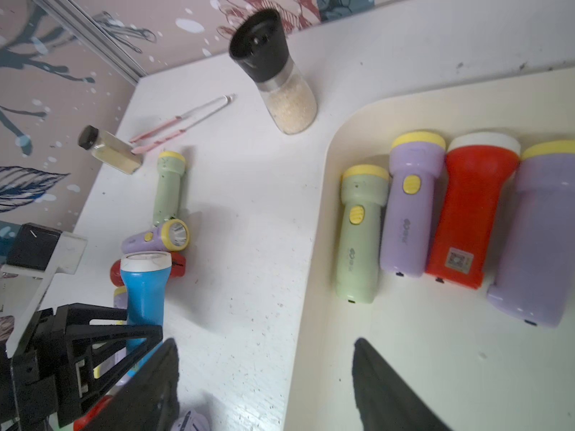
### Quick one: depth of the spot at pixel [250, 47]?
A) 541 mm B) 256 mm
B)

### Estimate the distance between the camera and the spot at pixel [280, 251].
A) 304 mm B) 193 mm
A)

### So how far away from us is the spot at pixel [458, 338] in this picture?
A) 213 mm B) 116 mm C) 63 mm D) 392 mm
A)

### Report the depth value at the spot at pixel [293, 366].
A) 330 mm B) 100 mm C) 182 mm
C)

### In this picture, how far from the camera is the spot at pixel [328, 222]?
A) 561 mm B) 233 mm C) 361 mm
B)

